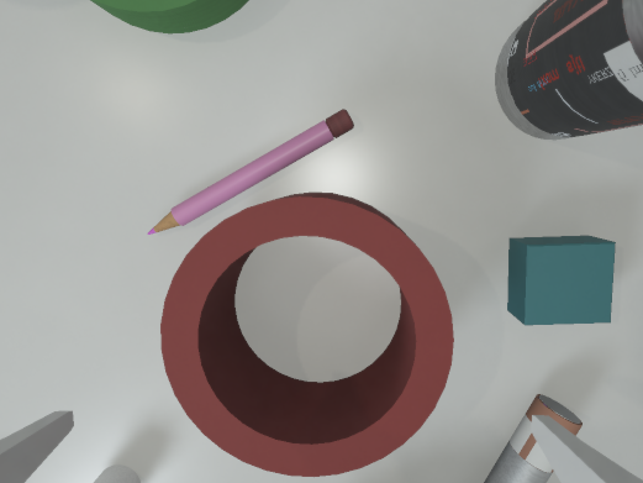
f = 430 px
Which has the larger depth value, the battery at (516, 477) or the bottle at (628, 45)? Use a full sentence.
Between the bottle at (628, 45) and the battery at (516, 477), the one that lies farther from the camera is the battery.
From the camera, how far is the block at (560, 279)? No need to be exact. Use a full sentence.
The camera sees the block at (560, 279) at a depth of 17 centimeters.
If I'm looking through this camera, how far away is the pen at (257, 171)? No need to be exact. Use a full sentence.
The pen at (257, 171) has a depth from the camera of 18 centimeters.
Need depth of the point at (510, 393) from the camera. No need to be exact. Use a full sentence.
In this image, the depth of the point at (510, 393) is roughly 20 centimeters.
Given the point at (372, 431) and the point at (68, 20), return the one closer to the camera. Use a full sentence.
Of the point at (372, 431) and the point at (68, 20), the shallower in depth is the point at (372, 431).
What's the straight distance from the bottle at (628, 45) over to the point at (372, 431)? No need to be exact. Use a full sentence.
A straight line from the bottle at (628, 45) to the point at (372, 431) would be 14 centimeters long.
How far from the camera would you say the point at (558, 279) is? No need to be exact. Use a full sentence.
The camera sees the point at (558, 279) at a depth of 17 centimeters.
